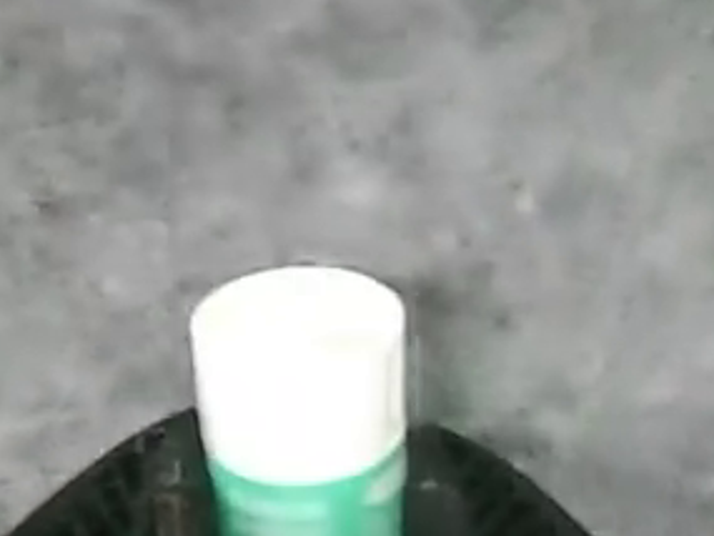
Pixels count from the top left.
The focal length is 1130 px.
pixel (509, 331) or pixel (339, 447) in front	pixel (339, 447)
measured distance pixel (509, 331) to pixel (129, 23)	6 centimeters
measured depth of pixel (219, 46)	12 centimeters
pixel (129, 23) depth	12 centimeters
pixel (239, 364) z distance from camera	11 centimeters
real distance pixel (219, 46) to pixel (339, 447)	4 centimeters
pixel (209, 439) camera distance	12 centimeters
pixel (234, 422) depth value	11 centimeters
